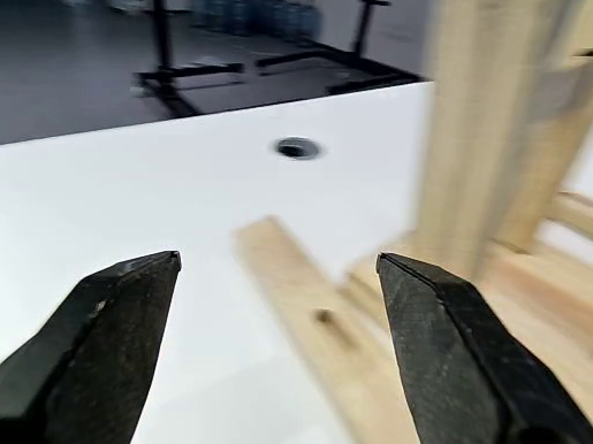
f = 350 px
Comparing the spot at (450, 124) and the spot at (440, 393), the more distant object is the spot at (450, 124).
The spot at (296, 322) has a depth from the camera of 7.7 inches.
The distance from the camera to the spot at (126, 347) comes out to 2.6 inches.
When the spot at (424, 219) and the spot at (555, 40) are compared by camera distance, the farther is the spot at (424, 219).
The spot at (355, 389) lies at roughly 6.6 inches from the camera.
